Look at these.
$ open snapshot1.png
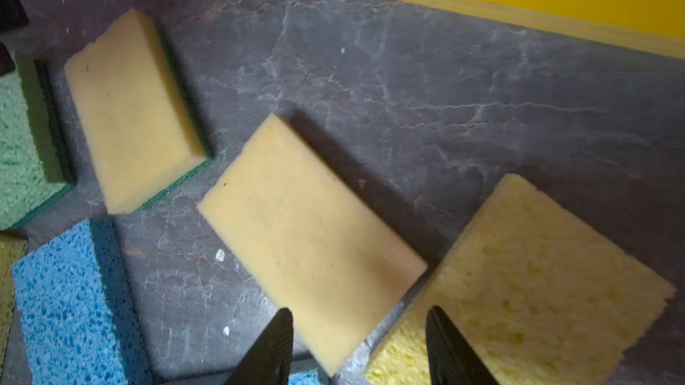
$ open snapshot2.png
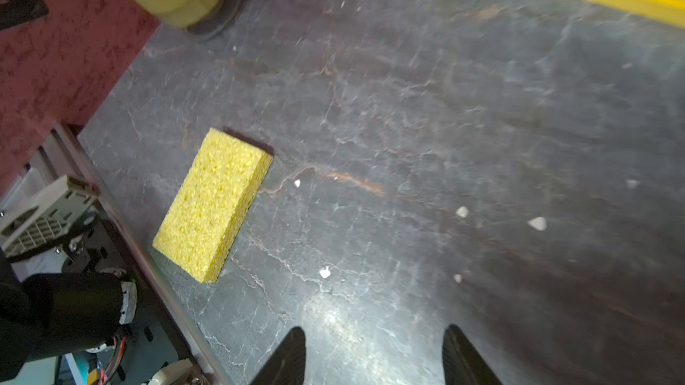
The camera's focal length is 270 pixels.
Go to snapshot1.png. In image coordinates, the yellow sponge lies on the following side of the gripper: right.
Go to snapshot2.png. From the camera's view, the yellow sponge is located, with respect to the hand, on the left.
